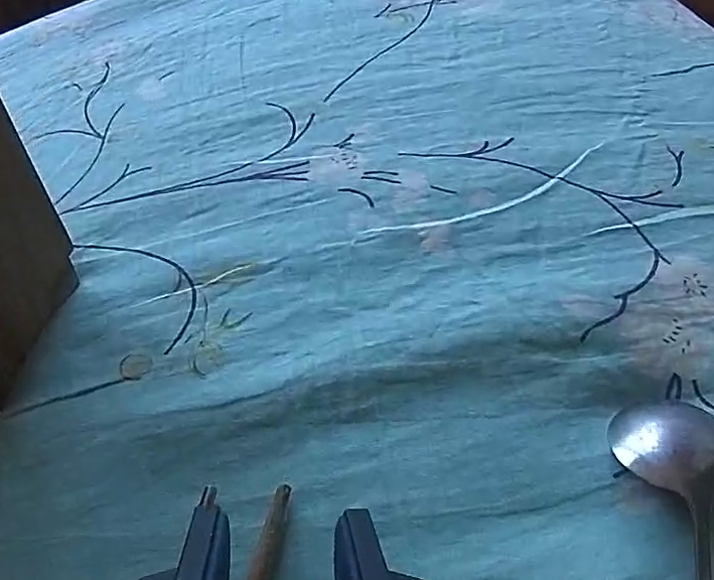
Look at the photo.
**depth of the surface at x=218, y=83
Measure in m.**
0.284 metres.

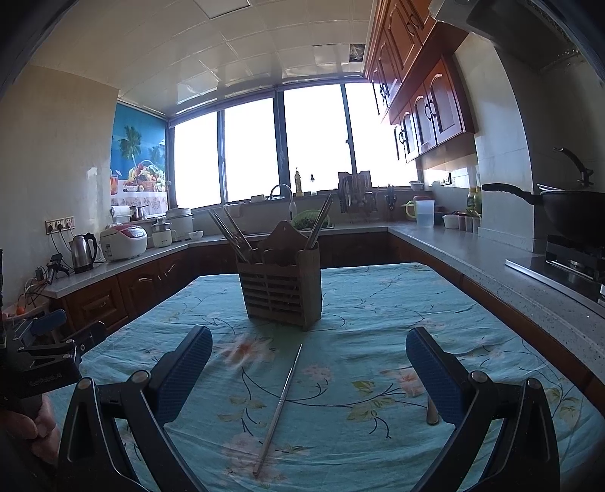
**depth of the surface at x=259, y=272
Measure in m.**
0.419 metres.

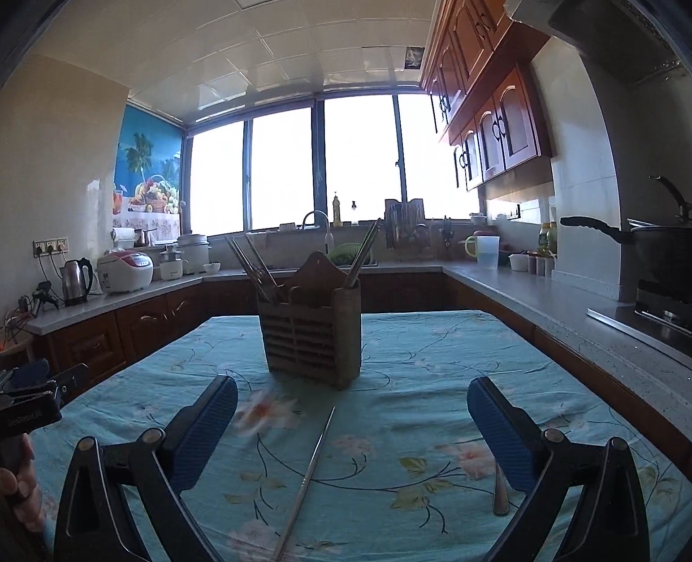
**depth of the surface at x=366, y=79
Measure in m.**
1.837 metres.

